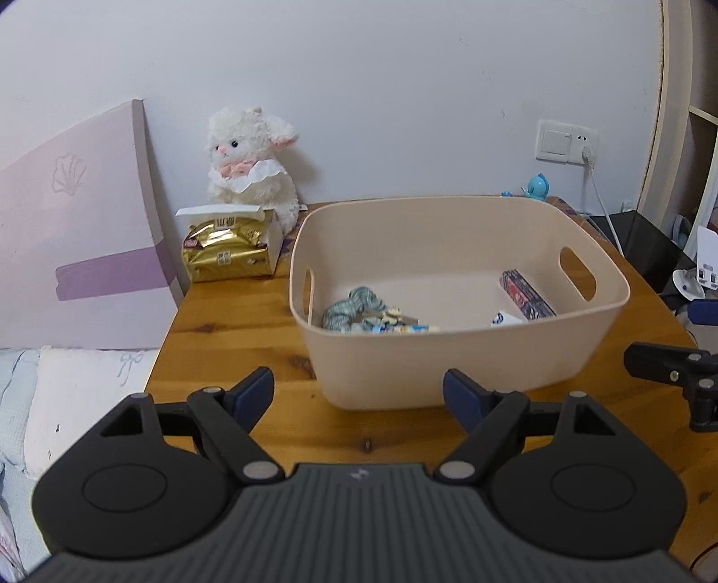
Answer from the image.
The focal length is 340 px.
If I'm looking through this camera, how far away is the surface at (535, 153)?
594 mm
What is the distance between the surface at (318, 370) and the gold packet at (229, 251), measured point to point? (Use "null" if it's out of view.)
265 mm
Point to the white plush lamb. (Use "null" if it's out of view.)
(251, 162)
